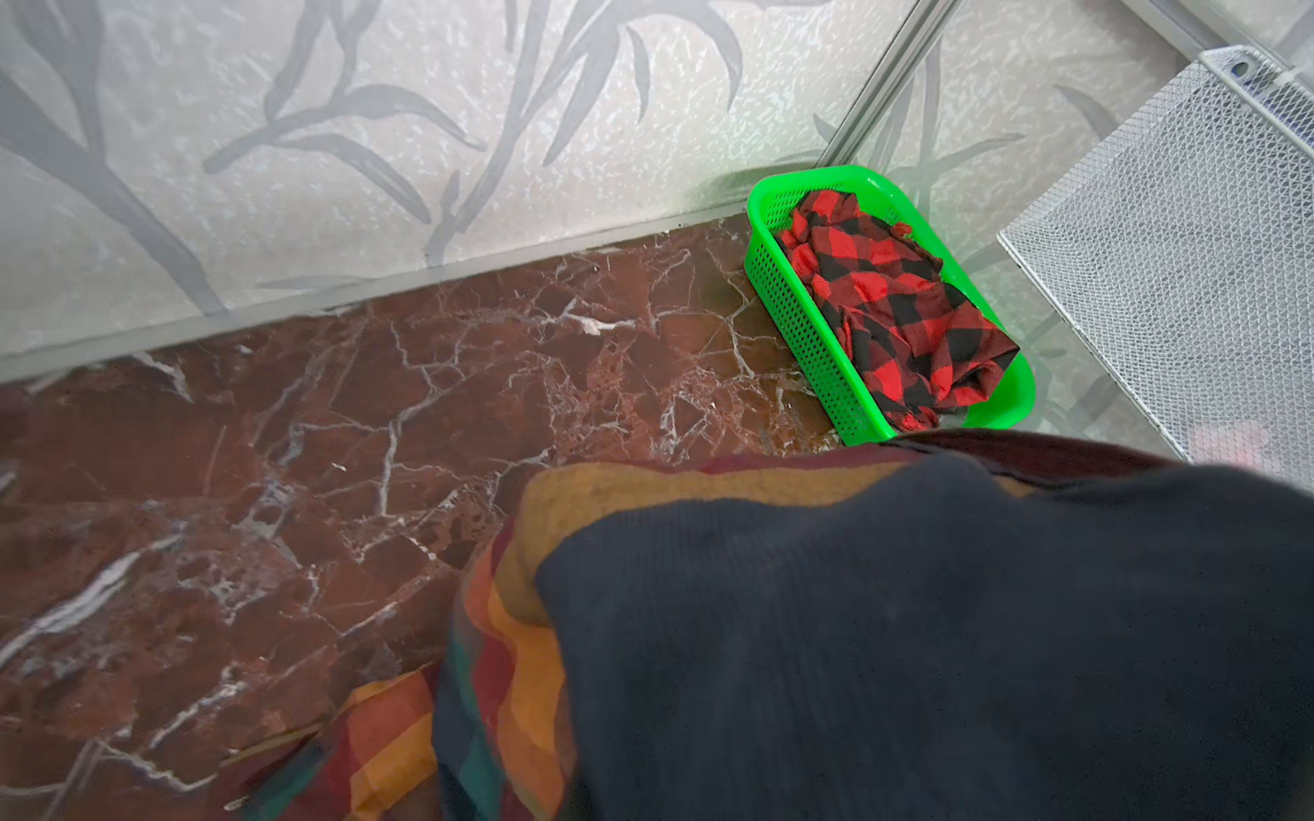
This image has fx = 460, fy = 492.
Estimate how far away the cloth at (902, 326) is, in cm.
55.1
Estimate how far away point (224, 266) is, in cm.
41.9
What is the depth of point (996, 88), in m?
0.547
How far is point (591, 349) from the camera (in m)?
0.527
